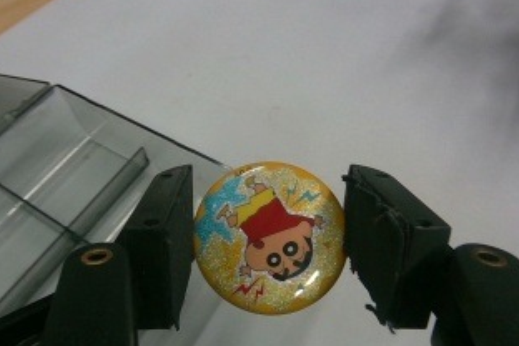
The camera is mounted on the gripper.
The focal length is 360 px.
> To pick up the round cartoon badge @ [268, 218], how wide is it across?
About 36 mm.
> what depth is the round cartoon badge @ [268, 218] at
Looks like 90 mm.
